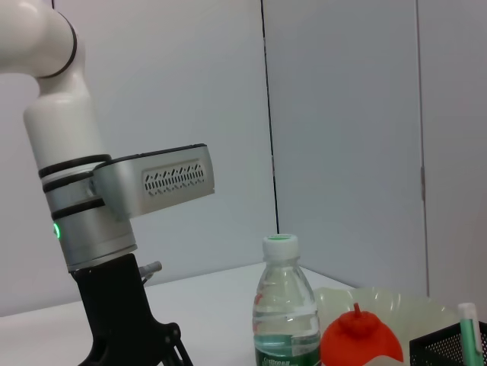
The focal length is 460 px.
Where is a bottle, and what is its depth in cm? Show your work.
Location: (283, 313)
Endpoints: (254, 300), (315, 300)
Size in the image = 315 - 254 = 61 px
Physical size: about 5.4 cm
Depth = focal length * physical size / size in the image = 460 * 5.4 / 61 = 40.7 cm
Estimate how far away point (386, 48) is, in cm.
67.5
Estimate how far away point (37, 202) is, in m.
0.813
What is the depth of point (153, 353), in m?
0.387
